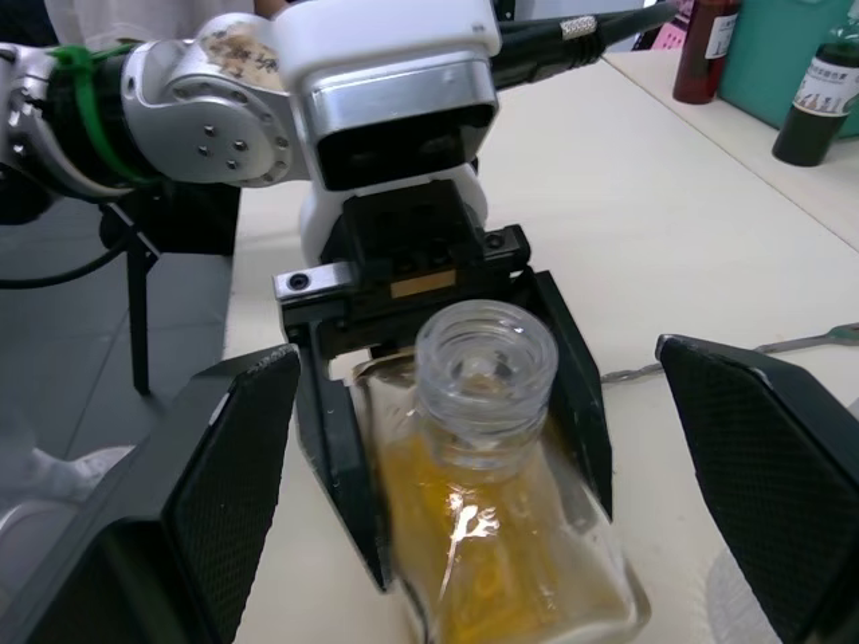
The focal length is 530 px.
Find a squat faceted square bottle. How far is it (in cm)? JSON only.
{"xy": [508, 557], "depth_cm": 10.9}
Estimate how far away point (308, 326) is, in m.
0.148
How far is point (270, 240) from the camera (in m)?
0.340
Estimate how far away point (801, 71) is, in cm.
41.5
